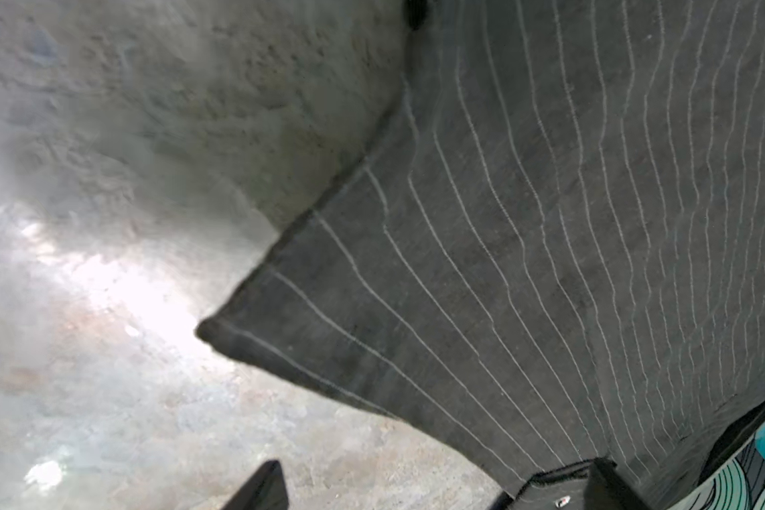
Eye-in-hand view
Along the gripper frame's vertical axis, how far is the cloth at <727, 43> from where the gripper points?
up: 0.069 m
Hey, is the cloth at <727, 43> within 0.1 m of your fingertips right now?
no
